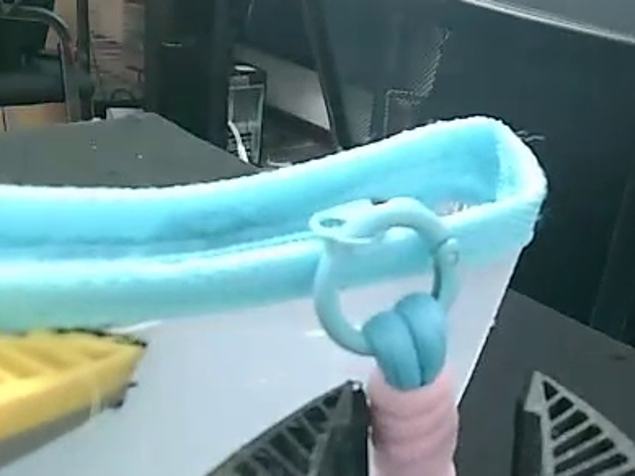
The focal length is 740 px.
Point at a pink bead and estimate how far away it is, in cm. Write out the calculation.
Pixel: (412, 421)
Endpoints: (374, 447), (454, 447)
Size in the image = 454 - 374 = 80 px
Real size ≈ 1.4 cm
Depth = focal length × real size / size in the image = 740 × 1.4 / 80 = 12.9 cm
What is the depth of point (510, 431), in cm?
37.9
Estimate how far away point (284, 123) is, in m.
2.236
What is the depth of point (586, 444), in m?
0.113
